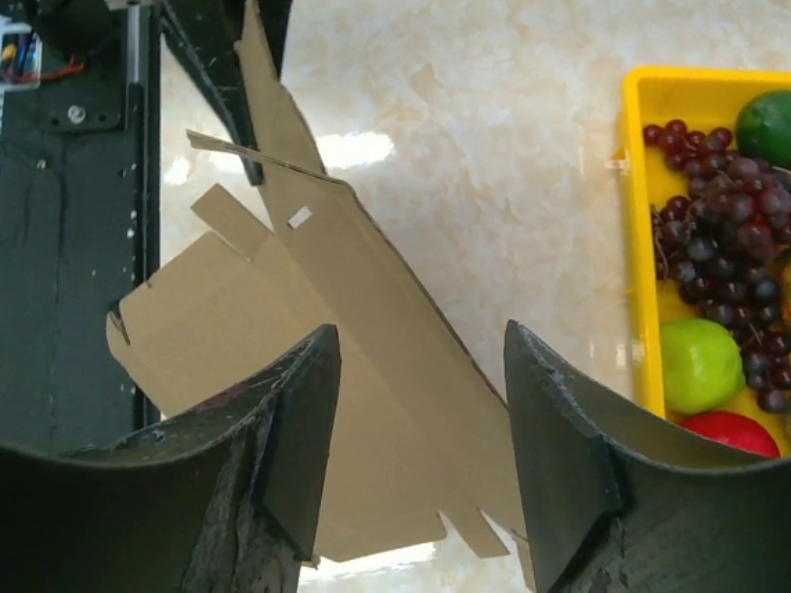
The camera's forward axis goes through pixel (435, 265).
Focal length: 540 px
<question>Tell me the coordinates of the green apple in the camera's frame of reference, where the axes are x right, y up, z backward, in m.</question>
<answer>(0.196, -0.065, -0.397)</answer>
